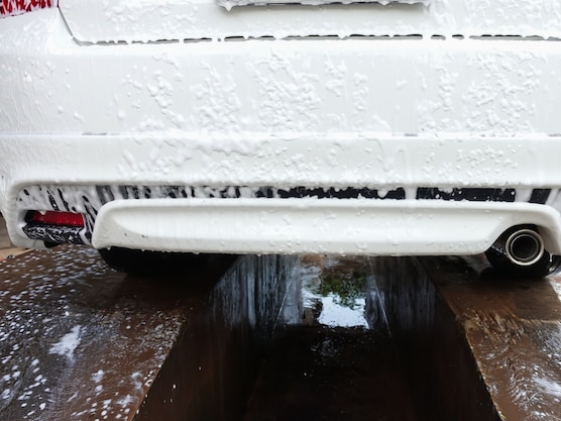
- camera-to-exhaust pipe at (522, 246) distance: 1.69 meters
- larger camera distance point (347, 80) or point (32, 323): point (32, 323)
- real distance point (347, 80) to the exhaust pipe at (522, 246): 0.61 meters
- real distance point (8, 69) to point (32, 323): 0.72 meters
